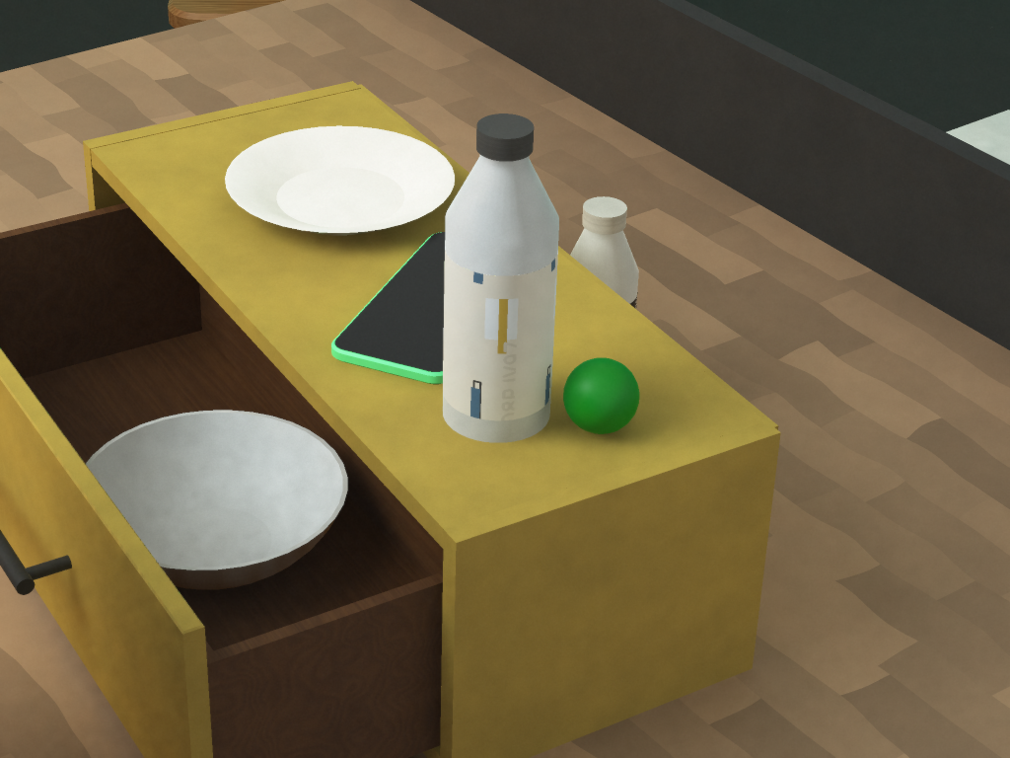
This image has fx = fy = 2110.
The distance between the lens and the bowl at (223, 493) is 1.4 m.
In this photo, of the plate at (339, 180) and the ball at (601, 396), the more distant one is the plate.
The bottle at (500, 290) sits 1.1 m from the camera.
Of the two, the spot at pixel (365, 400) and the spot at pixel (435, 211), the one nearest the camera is the spot at pixel (365, 400).
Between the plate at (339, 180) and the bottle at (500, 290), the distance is 0.3 m.
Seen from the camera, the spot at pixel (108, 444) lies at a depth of 1.4 m.
